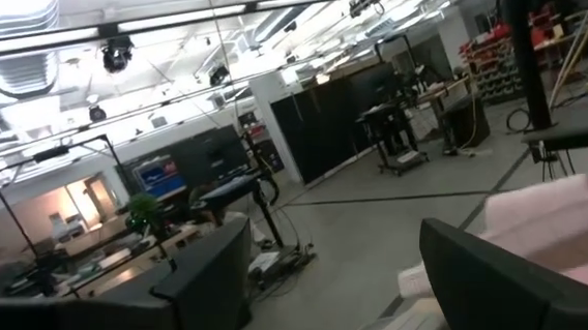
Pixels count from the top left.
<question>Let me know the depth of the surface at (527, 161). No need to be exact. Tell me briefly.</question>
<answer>11 feet or so.</answer>
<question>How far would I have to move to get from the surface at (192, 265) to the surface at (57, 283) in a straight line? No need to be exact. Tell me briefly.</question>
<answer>About 10 feet apart.</answer>
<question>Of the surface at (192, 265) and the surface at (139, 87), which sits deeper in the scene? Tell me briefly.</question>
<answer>It would be the surface at (139, 87).</answer>
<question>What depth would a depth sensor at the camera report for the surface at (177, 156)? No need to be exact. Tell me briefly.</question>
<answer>The depth is 10 feet.</answer>
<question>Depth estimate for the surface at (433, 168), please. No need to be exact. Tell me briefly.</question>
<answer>The depth is 14 feet.</answer>
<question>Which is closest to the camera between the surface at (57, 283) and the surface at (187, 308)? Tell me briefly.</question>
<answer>The surface at (187, 308) is nearer the lens.</answer>
